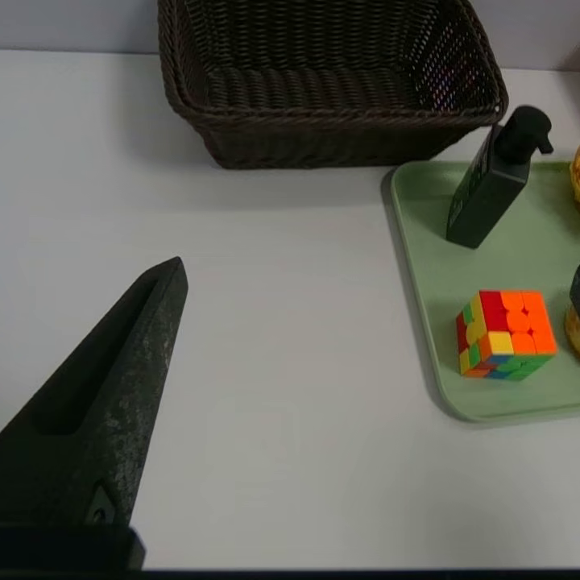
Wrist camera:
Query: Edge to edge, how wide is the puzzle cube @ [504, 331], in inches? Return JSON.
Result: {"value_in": 2.9}
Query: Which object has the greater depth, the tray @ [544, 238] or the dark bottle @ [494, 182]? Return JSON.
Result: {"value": "tray"}
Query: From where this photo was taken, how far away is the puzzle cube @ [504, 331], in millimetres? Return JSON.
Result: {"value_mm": 395}
